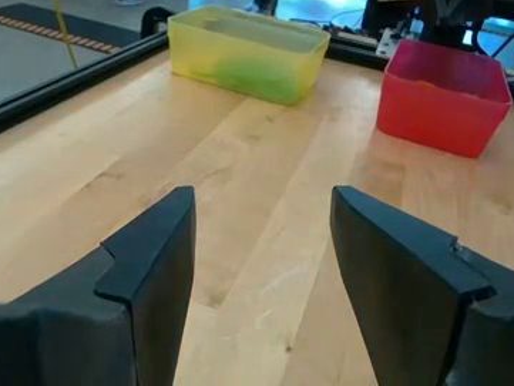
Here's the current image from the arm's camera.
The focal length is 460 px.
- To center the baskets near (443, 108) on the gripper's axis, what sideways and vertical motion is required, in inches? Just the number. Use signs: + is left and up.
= -8.5, -3.2
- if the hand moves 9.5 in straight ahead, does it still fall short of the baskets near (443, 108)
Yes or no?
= yes
